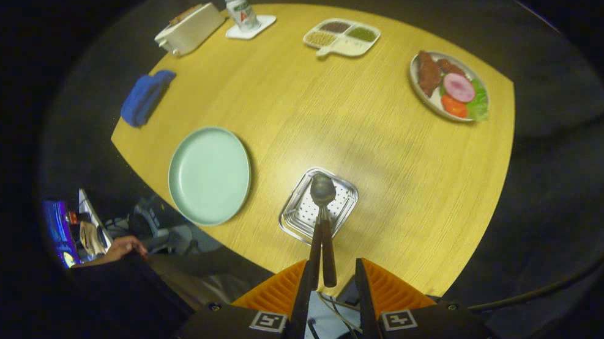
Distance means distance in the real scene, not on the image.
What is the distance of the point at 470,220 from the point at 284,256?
0.37m

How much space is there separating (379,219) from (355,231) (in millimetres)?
49

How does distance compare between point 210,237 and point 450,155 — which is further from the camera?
point 210,237

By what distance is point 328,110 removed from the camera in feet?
1.18

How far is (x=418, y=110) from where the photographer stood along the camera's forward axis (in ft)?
1.06

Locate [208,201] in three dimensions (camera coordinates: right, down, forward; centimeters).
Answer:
(-19.4, 7.1, 37.6)

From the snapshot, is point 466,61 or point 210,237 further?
point 210,237

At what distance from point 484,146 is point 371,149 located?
10.06 inches

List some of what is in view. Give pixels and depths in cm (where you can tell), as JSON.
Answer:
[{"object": "dark spoon", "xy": [323, 190]}, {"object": "coaster", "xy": [264, 23]}, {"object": "blue cloth", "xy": [145, 98]}, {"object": "wire cutlery holder", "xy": [301, 212]}, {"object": "white box", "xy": [190, 29]}, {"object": "wooden table", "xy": [361, 135], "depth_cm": 33.9}]

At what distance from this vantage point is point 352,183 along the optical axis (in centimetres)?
33.0

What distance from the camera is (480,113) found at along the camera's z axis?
270 mm

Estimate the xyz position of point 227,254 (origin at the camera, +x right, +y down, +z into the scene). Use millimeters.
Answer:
(-276, 333, 617)

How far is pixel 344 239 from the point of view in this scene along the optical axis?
31.9cm

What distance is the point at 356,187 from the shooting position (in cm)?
32.7

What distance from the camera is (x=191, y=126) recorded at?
1.367 ft

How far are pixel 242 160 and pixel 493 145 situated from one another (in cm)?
52.1

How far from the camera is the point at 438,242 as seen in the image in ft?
0.92

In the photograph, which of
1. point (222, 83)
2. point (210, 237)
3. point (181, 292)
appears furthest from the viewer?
point (210, 237)
